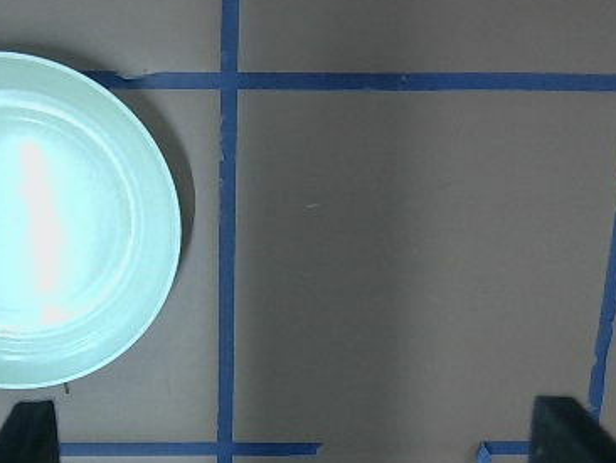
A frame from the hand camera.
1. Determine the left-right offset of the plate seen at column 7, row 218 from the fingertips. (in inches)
Around 6.0 in left.
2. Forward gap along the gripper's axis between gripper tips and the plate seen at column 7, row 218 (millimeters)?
Estimated 306 mm.
